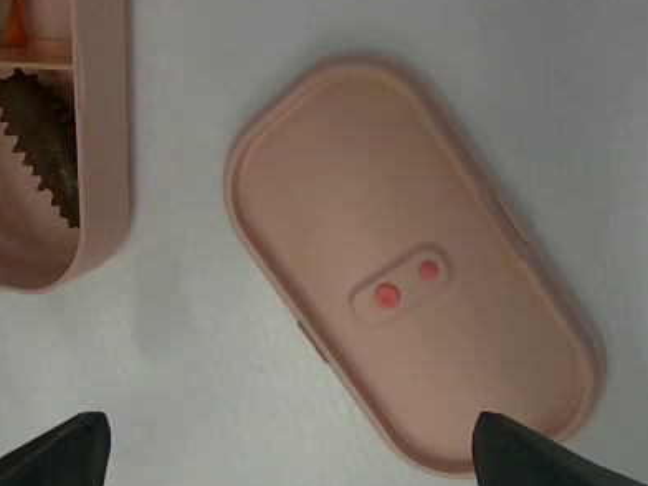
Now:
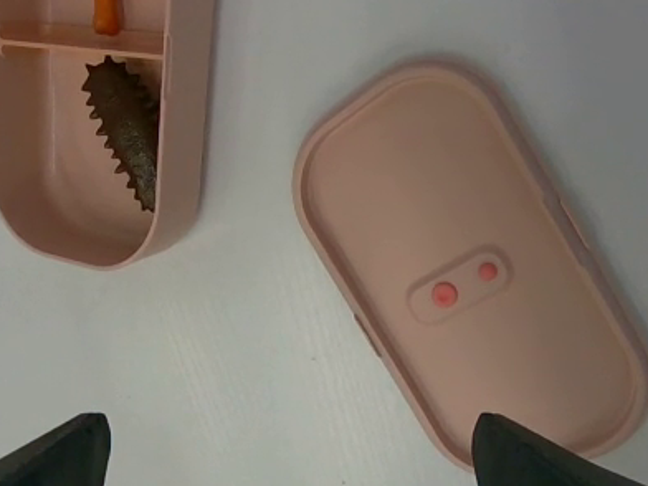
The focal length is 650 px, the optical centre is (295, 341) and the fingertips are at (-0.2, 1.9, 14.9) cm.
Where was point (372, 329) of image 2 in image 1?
[317, 335]
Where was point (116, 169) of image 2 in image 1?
[38, 187]
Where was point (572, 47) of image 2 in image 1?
[496, 37]
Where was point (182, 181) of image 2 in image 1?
[108, 195]
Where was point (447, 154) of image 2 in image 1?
[378, 153]
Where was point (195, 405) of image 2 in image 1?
[145, 424]
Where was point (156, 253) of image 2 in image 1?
[87, 272]
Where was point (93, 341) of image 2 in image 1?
[33, 366]
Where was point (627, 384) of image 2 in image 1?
[575, 374]
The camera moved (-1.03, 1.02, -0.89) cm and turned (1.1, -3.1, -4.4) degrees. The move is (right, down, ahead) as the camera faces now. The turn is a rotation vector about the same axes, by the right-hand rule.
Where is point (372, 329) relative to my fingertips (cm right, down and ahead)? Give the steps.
Match in image 1: (317, 335)
Lens distortion: small
With the camera's turn undone = (317, 335) rotated by (-1.1, 3.1, 4.4) degrees = (352, 351)
Shift in y = 351 − 329 = 22 px
Pixels from centre = 351 − 341 = 10 px
Depth = (focal length × move down − pixels from centre × move ahead) / shift = (650 × 1.02 − 10 × (-0.89)) / 22 = (663 − (-8.9)) / 22 = 671.9 / 22 = 30.5 cm
Right of the camera = (x − centre x) × depth / focal length = (372 − 295) × 30.5 / 650 = 3.6 cm
Down from the camera = (y − centre y) × depth / focal length = (329 − 341) × 30.5 / 650 = -0.6 cm
Offset = (right, down, depth) − fingertips = (3.6, -0.6, 30.5) − (-0.2, 1.9, 14.9) = (3.8, -2.5, 15.6) cm
Between the fingers? no
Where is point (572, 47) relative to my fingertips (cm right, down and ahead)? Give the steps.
Match in image 1: (496, 37)
Lens distortion: small, but there's too little parallax to triangulate reliably
Depth ≈ 24.2 cm
Right of the camera ≈ 10.4 cm
Down from the camera ≈ -11.1 cm
Offset = (right, down, depth) − fingertips = (10.4, -11.1, 24.2) − (-0.2, 1.9, 14.9) = (10.6, -13.0, 9.3) cm
Between the fingers? no
